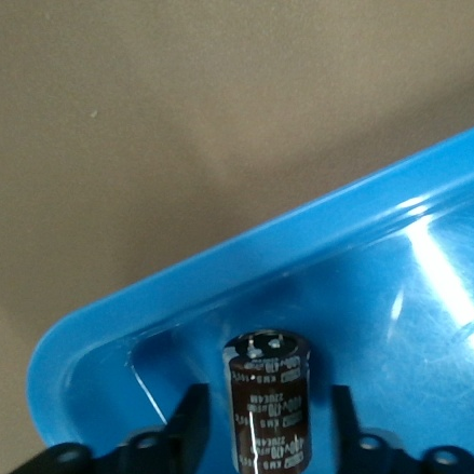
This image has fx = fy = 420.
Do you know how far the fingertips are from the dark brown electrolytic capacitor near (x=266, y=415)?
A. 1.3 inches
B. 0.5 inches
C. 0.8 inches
A. 1.3 inches
